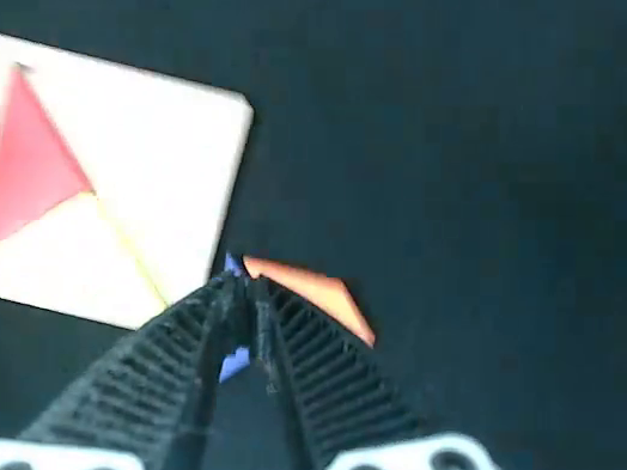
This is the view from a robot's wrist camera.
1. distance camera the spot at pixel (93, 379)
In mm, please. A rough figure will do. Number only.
92
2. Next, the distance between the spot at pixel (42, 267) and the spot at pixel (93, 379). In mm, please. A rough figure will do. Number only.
187
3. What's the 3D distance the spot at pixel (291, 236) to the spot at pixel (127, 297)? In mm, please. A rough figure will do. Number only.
84
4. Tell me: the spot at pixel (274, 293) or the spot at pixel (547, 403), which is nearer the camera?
spot at pixel (274, 293)
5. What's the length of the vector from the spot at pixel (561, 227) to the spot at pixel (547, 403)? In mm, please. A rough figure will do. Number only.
89
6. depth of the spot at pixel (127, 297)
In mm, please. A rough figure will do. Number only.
259
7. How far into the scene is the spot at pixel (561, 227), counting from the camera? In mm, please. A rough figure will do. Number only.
273
